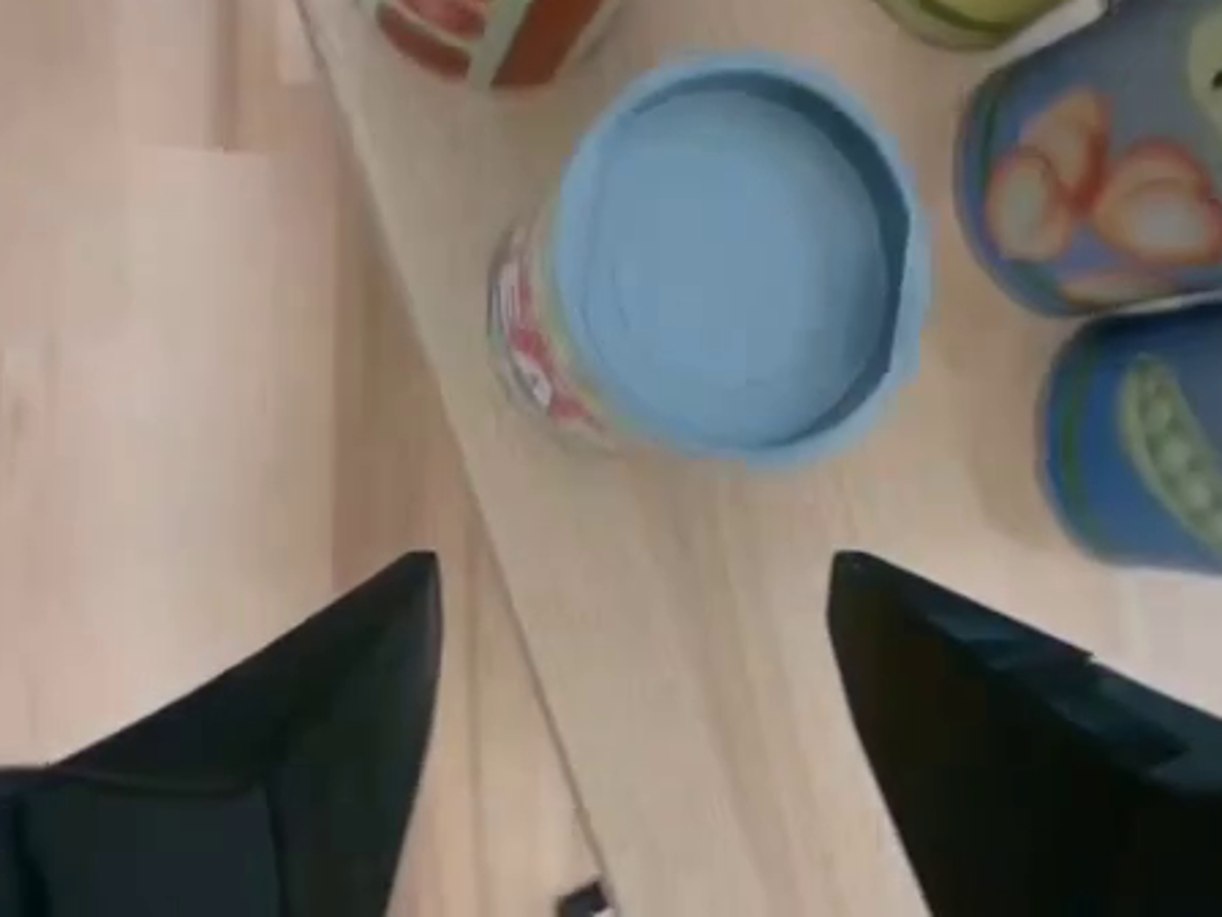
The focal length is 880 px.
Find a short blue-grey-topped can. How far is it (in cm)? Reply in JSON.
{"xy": [708, 303], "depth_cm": 13.3}
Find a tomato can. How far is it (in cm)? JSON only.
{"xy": [496, 6], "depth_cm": 14.9}
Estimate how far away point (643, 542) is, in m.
0.191
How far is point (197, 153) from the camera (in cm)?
30.5
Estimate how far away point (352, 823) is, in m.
0.073
